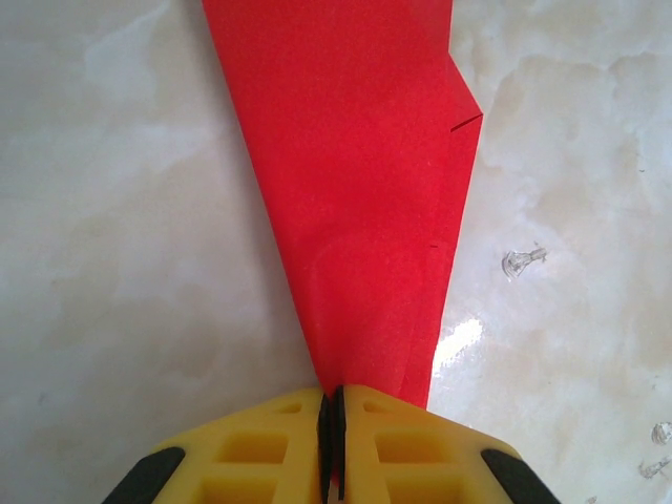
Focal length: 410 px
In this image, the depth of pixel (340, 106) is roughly 3.6 in.
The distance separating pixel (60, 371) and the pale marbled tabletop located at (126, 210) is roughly 1.3 in.
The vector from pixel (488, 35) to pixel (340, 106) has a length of 1.9 in.
